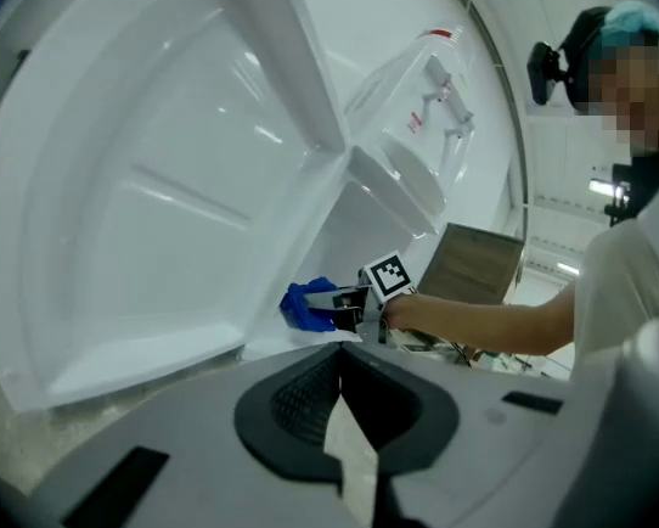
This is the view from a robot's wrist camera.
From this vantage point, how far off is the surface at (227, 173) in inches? 5.8
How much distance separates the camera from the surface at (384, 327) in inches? 12.0
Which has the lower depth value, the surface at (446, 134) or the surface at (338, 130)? surface at (338, 130)
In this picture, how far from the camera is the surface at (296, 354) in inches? 3.6
